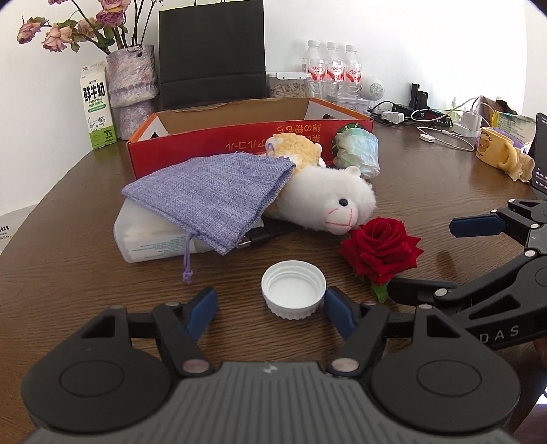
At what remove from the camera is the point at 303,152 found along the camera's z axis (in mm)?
237

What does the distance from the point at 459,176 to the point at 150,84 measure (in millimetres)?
690

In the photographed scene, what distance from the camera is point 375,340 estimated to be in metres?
0.072

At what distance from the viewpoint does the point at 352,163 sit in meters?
0.292

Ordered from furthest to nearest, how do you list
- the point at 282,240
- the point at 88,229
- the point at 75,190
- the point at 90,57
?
the point at 90,57 → the point at 75,190 → the point at 88,229 → the point at 282,240

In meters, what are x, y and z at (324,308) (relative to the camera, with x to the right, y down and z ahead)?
(0.035, 0.052, 0.160)

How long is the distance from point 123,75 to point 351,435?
2.213 ft

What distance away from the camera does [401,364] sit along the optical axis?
0.055 metres

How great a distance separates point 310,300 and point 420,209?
198 millimetres

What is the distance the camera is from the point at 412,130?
0.592m

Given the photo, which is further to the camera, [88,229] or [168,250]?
[88,229]

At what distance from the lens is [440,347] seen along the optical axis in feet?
0.191

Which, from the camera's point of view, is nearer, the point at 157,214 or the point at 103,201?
the point at 157,214

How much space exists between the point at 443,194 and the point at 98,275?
414 millimetres

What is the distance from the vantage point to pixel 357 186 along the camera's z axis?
201 mm

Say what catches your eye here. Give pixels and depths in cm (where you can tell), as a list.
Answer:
- white bottle cap [293,290]: 15.7 cm
- white plush sheep [328,201]: 19.5 cm
- red cardboard box [239,143]: 29.4 cm
- translucent plastic box [150,239]: 18.2 cm
- black cable [259,235]
- purple pouch [212,194]: 18.5 cm

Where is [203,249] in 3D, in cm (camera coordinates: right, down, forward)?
(-5.5, 1.6, 20.0)

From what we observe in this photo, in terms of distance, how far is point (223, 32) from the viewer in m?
0.457
